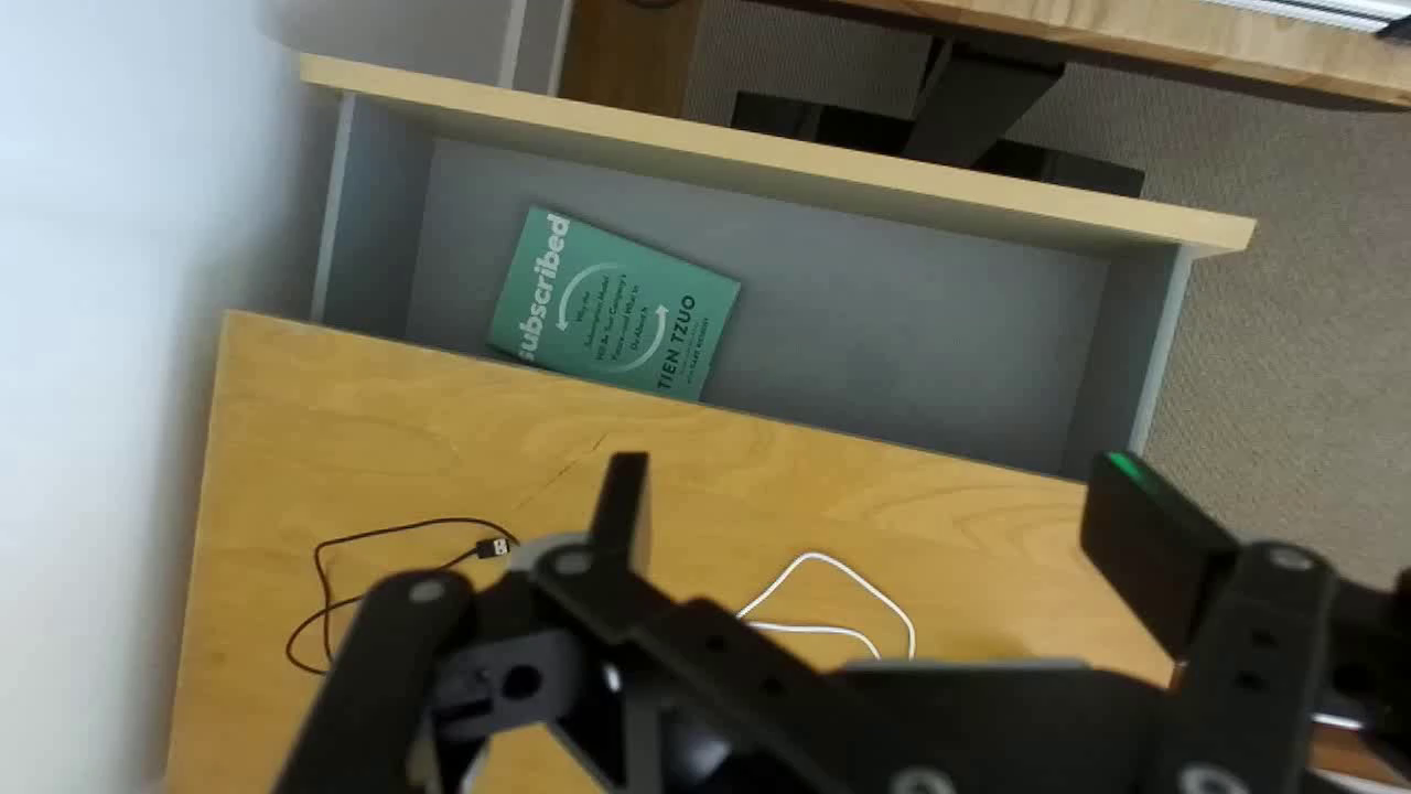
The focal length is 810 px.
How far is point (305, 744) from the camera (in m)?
0.083
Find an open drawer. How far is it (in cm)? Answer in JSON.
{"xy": [771, 153], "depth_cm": 66.6}
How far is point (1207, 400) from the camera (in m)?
1.282
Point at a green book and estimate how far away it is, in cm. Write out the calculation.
Location: (618, 304)
Edge pixels: (507, 274), (717, 350)
Span in pixels = √((717 - 507)² + (350 - 274)²) = 223 px
True span ≈ 23.6 cm
Depth = focal length · true span / span in pixels = 810 · 23.6 / 223 = 85.7 cm
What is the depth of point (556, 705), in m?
0.116
